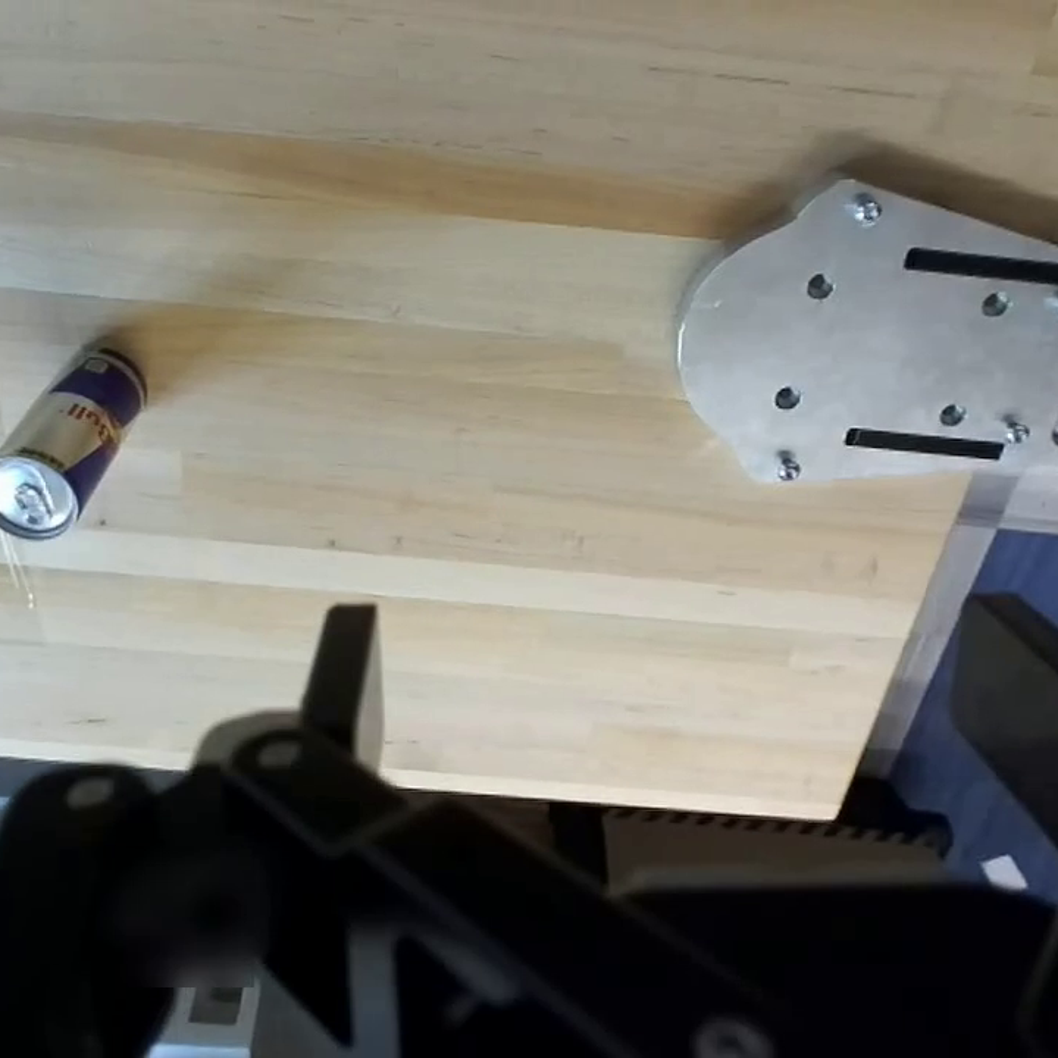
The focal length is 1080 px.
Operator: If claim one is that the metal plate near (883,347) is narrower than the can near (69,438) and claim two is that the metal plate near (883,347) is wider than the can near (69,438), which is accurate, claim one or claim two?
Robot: Claim two
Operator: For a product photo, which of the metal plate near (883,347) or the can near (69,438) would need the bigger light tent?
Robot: The metal plate
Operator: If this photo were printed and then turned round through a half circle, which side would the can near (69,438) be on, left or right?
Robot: Right
